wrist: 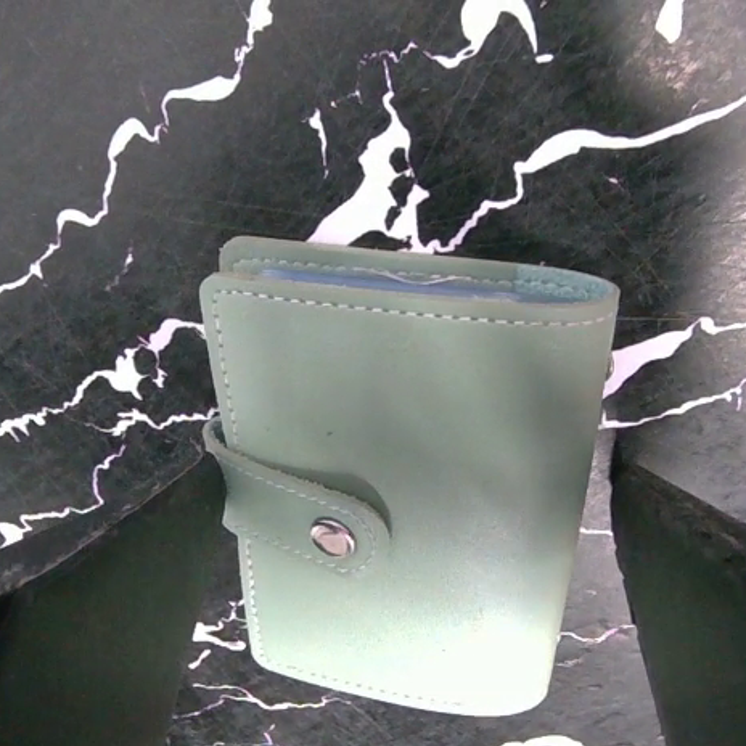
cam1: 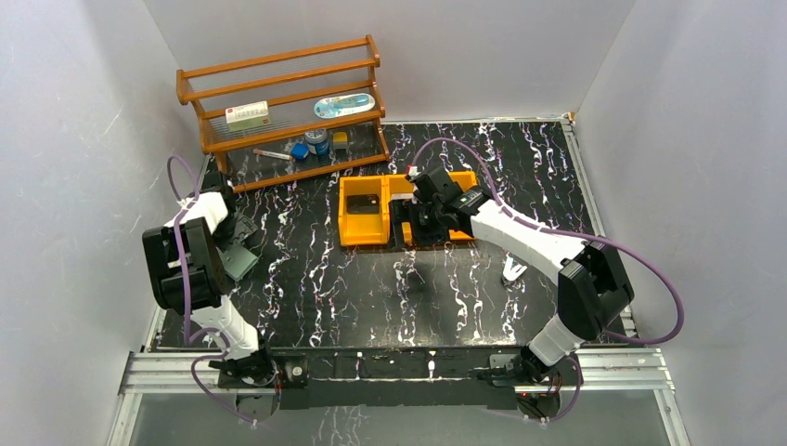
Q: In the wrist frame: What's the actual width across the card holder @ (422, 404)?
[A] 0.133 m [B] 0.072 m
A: B
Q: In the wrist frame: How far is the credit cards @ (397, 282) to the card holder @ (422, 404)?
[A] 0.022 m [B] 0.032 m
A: A
